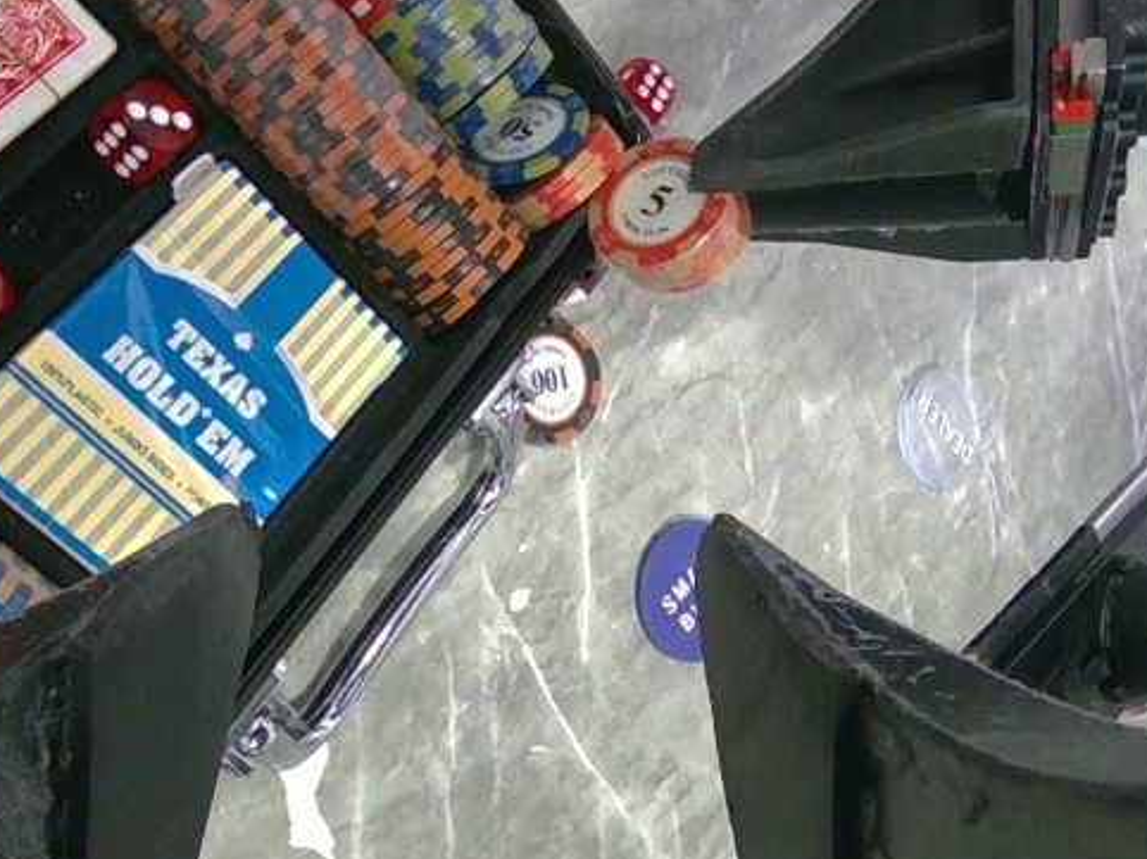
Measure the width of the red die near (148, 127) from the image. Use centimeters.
I'd put it at 2.4 centimetres.
